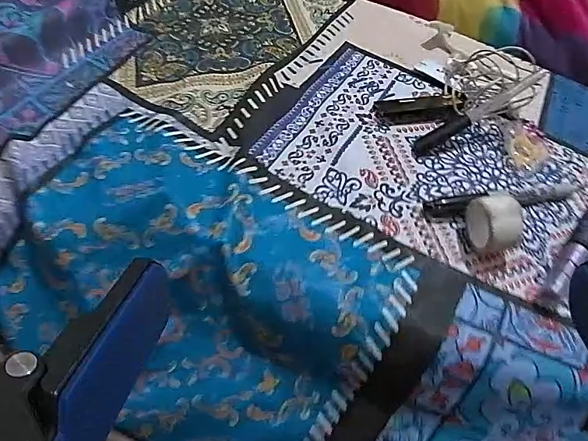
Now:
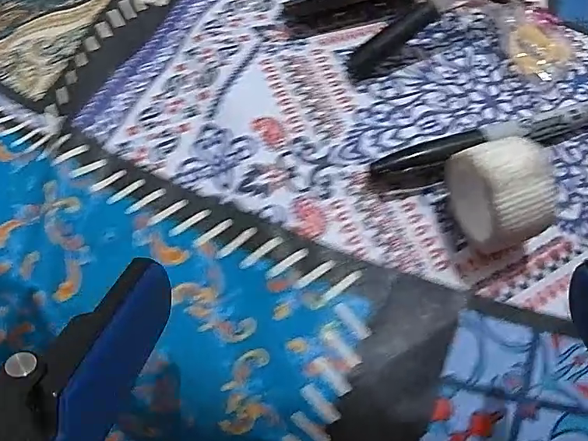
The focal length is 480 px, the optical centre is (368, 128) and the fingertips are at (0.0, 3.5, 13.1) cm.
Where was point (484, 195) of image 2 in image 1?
[485, 220]
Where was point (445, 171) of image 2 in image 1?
[465, 211]
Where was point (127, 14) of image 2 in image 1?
[273, 89]
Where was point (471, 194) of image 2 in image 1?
[478, 221]
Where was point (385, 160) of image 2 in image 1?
[432, 202]
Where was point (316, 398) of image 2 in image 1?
[388, 315]
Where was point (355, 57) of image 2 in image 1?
[417, 143]
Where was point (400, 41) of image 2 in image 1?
[445, 137]
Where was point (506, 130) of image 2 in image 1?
[502, 193]
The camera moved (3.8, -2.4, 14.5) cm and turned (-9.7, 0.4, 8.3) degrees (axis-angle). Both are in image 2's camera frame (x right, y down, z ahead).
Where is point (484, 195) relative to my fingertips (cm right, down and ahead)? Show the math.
Same point in image 1: (485, 220)
Lens distortion: small
Corrected for the turn = (485, 220) rotated by (9.7, -0.4, -8.3) degrees = (486, 121)
Disparity in y = 121 − 195 = -74 px
Pixels from centre = 121 − 128 = -7 px
Depth = (focal length × move down − pixels from centre × move ahead) ÷ disparity = (480 × (-2.4) − (-7) × 14.5) ÷ (-74) = (-1152 − (-101.5)) ÷ (-74) = -1050.5 ÷ (-74) = 14.2 cm
Right of the camera = (x − centre x) × depth ÷ focal length = (484 − 368) × 14.2 ÷ 480 = 3.4 cm
Down from the camera = (y − centre y) × depth ÷ focal length = (195 − 128) × 14.2 ÷ 480 = 2.0 cm
From the fingertips = (right, down, depth) − fingertips = (3.4, 2.0, 14.2) − (0.0, 3.5, 13.1) = (3.4, -1.5, 1.1) cm
Between the fingers? maybe
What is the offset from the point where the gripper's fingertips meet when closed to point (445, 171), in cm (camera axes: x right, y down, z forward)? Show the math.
Same point in image 1: (465, 211)
Lens distortion: small
Corrected for the turn = (465, 211) rotated by (9.7, -0.4, -8.3) degrees = (465, 115)
Disparity in y = 115 − 171 = -56 px
Pixels from centre = 115 − 128 = -13 px
Depth = (focal length × move down − pixels from centre × move ahead) ÷ disparity = (480 × (-2.4) − (-13) × 14.5) ÷ (-56) = (-1152 − (-188.5)) ÷ (-56) = -963.5 ÷ (-56) = 17.2 cm
Right of the camera = (x − centre x) × depth ÷ focal length = (445 − 368) × 17.2 ÷ 480 = 2.8 cm
Down from the camera = (y − centre y) × depth ÷ focal length = (171 − 128) × 17.2 ÷ 480 = 1.5 cm
From the fingertips = (right, down, depth) − fingertips = (2.8, 1.5, 17.2) − (0.0, 3.5, 13.1) = (2.8, -2.0, 4.1) cm
Between the fingers? no
